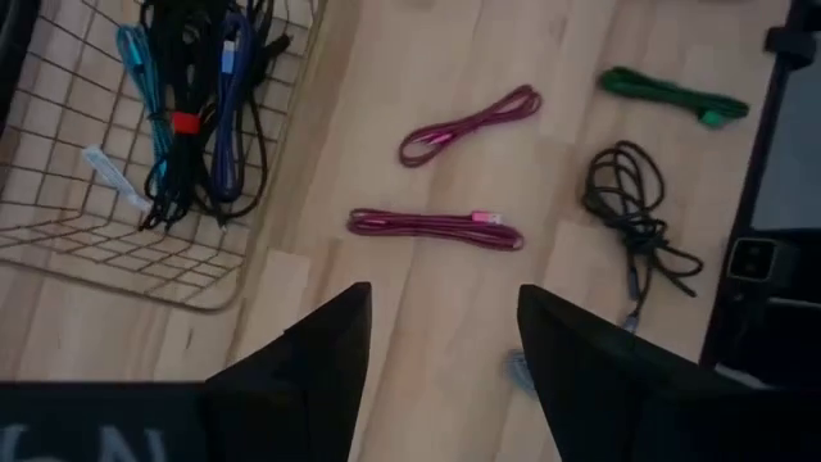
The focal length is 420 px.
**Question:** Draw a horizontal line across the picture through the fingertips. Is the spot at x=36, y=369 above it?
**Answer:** no

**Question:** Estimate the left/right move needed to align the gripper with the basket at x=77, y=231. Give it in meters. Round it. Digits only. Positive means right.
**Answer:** -0.32

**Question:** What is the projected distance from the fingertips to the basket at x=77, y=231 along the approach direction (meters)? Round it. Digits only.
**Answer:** 0.26

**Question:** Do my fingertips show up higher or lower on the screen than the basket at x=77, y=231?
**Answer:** lower

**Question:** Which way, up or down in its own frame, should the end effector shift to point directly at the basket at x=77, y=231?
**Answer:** down

